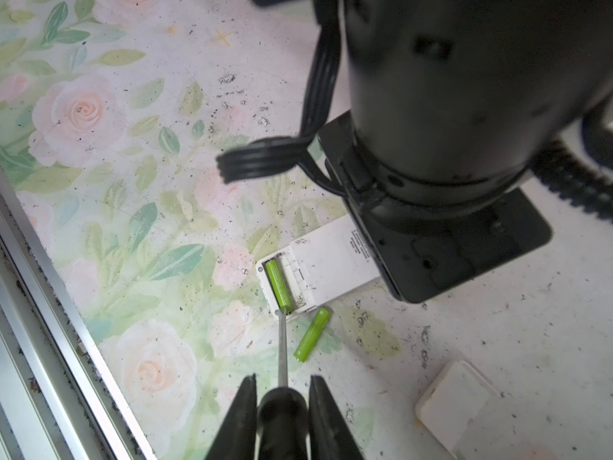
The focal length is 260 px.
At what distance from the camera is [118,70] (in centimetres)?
28.8

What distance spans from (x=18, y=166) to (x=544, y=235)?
0.424 m

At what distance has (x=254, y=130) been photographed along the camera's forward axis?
0.896ft

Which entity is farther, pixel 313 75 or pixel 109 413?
pixel 109 413

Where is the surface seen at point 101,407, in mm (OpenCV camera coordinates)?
(-168, 136, 189)

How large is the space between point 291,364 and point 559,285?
24.0 centimetres

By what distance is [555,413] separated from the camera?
0.688ft

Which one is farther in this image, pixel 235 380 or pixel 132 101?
pixel 132 101

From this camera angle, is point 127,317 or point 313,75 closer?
point 313,75

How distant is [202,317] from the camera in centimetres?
21.1

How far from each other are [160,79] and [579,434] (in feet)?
1.598

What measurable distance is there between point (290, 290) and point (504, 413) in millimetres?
186

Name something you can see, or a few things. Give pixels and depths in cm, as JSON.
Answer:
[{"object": "battery", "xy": [280, 288], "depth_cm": 20.0}, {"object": "screwdriver", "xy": [282, 418], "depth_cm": 7.0}]

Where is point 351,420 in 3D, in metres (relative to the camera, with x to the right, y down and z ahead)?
(0.034, 0.138, 0.196)

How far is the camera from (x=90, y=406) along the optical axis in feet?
0.621

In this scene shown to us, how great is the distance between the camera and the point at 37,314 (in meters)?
0.207

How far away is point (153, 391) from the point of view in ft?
0.626

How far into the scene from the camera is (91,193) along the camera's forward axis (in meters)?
0.240
